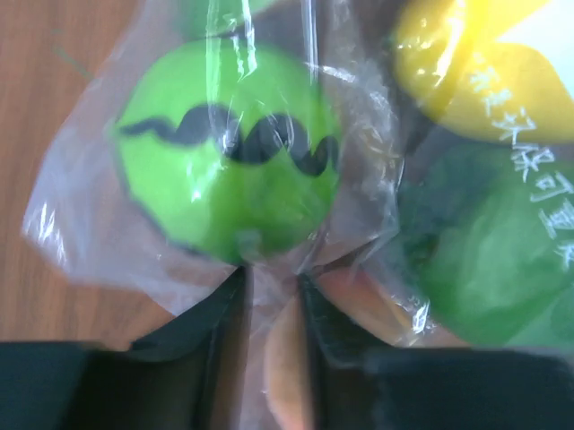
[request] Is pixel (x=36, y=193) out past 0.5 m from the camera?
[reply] Nope.
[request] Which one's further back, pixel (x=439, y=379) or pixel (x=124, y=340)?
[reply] pixel (x=124, y=340)
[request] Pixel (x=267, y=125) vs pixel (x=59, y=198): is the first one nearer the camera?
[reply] Yep.
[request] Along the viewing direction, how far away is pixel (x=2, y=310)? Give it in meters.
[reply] 0.245
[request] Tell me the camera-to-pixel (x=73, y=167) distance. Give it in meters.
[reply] 0.194
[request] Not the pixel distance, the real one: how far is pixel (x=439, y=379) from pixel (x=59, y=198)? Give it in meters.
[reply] 0.228
